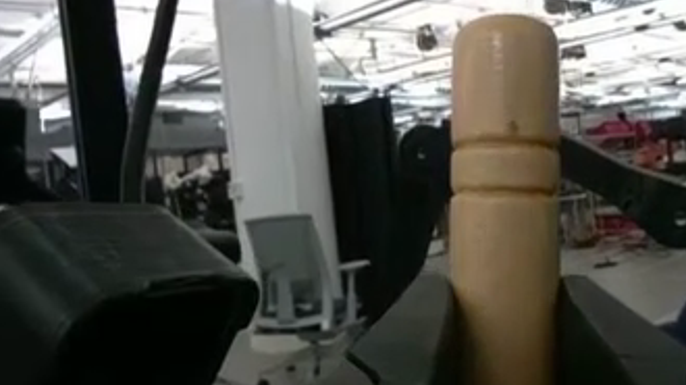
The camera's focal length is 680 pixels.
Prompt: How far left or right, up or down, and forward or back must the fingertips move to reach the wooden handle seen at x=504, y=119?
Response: 0.1 cm to the left, 3.1 cm up and 0.1 cm back in the gripper frame.

